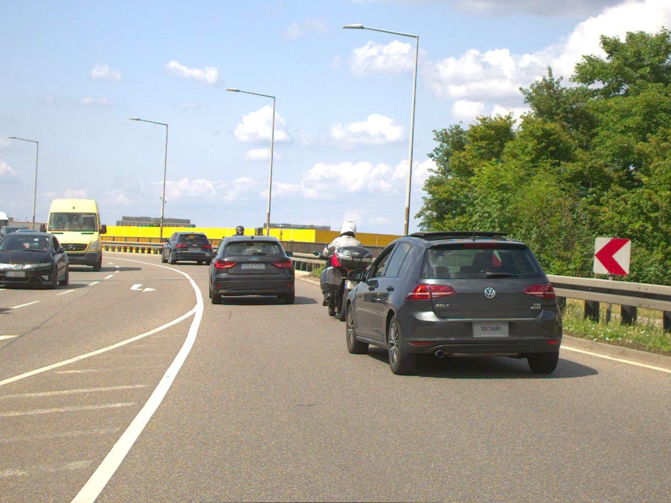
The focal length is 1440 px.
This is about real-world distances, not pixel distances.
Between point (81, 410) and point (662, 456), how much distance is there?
15.9ft

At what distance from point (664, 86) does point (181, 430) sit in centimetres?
4033

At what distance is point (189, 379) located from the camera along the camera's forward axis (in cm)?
1445

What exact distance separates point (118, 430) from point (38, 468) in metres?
1.71

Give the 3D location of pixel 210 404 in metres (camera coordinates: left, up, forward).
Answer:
(1.09, -1.32, 12.50)

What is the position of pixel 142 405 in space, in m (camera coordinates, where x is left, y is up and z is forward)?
(1.67, -1.32, 12.43)

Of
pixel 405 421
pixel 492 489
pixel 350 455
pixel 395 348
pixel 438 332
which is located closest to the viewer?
pixel 492 489

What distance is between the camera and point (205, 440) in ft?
33.9

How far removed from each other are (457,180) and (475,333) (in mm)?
36550

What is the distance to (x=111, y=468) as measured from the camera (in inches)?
357

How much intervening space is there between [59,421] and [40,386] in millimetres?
2542

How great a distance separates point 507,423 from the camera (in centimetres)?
1146

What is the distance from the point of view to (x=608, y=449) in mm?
10098

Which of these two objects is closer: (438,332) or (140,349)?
(438,332)

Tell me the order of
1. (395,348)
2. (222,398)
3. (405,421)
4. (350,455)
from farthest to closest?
(395,348) > (222,398) > (405,421) > (350,455)

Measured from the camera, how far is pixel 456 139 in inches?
2028

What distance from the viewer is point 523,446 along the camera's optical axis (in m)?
10.1

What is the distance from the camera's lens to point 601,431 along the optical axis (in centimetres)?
1106

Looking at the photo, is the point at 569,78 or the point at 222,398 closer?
the point at 222,398

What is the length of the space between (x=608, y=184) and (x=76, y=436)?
37.8 metres

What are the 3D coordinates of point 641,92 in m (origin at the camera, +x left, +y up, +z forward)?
(-10.78, 5.58, 50.69)

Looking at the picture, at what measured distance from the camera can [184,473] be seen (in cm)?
902

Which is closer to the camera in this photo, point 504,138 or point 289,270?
point 289,270
